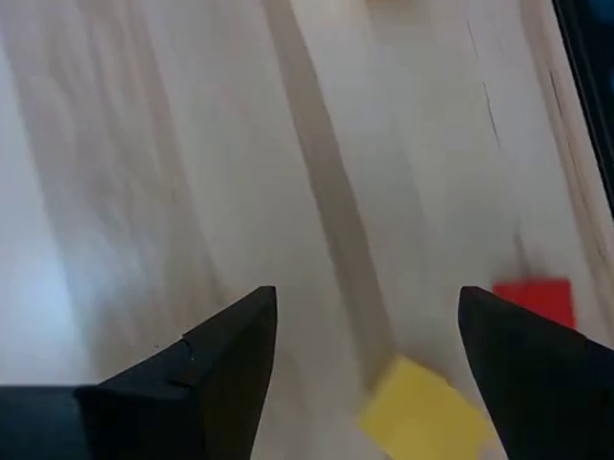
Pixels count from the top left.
Input: Distance from the spot at pixel (344, 136) to the yellow block at (421, 412)?
Output: 104 mm
Input: What depth would a depth sensor at the camera report for the red block at (537, 300)?
Output: 167 mm
Input: Looking at this photo, is the spot at pixel (46, 284) or the spot at pixel (581, 49) farther from where the picture was taken?
Output: the spot at pixel (581, 49)
Input: So how far away from us is the spot at pixel (475, 398) in this picture?
Output: 167 mm
Input: In the actual world, the spot at pixel (598, 208) is how far from the spot at pixel (537, 373)?
Output: 162 mm
